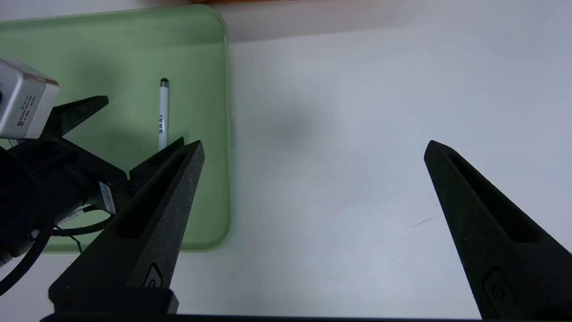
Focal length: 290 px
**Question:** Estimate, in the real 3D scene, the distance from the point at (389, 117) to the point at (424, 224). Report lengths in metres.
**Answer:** around 0.117 meters

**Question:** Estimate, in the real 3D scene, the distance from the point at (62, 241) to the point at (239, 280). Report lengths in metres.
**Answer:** around 0.213 meters

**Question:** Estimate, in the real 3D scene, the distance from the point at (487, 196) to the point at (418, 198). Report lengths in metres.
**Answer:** around 0.230 meters

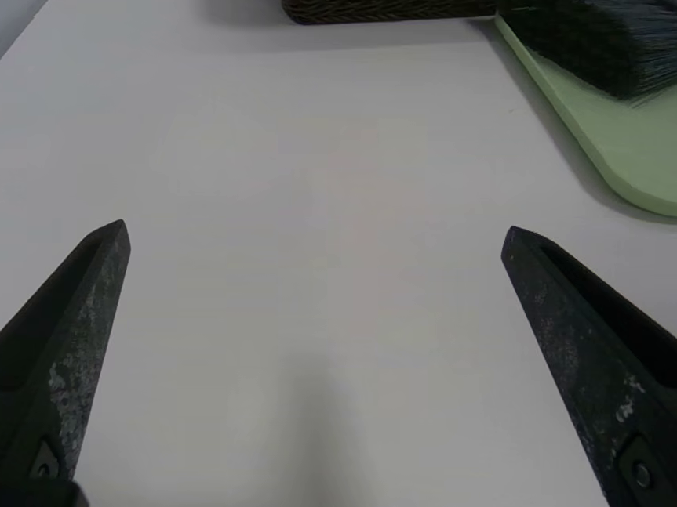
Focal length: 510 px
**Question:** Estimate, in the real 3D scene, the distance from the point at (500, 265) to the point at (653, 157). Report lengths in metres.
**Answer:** around 0.130 meters

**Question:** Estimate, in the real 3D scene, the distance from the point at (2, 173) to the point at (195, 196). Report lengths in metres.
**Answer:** around 0.132 meters

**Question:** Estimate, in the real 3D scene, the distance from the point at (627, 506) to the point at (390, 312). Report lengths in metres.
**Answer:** around 0.149 meters

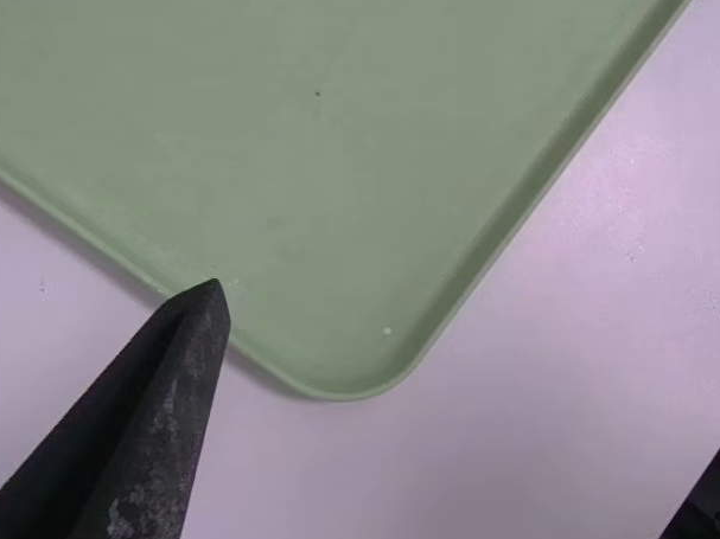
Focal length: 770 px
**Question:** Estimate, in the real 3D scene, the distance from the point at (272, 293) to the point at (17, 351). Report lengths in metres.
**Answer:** around 0.085 meters

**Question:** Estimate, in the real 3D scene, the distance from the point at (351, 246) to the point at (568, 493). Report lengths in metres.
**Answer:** around 0.137 meters

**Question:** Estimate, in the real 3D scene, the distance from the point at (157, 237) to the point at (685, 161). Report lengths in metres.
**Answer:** around 0.212 meters

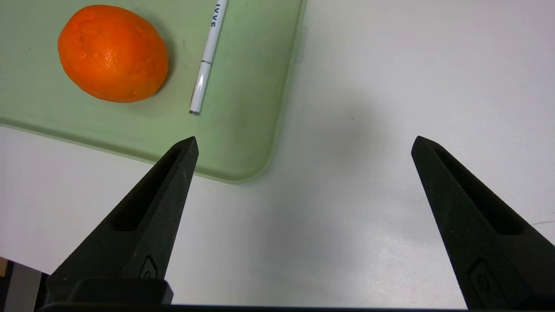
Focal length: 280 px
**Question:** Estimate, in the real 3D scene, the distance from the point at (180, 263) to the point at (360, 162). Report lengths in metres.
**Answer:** around 0.185 meters

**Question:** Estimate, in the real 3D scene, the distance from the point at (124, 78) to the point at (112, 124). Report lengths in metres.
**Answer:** around 0.083 meters

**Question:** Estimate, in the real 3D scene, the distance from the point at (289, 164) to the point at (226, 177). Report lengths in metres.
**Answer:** around 0.057 meters

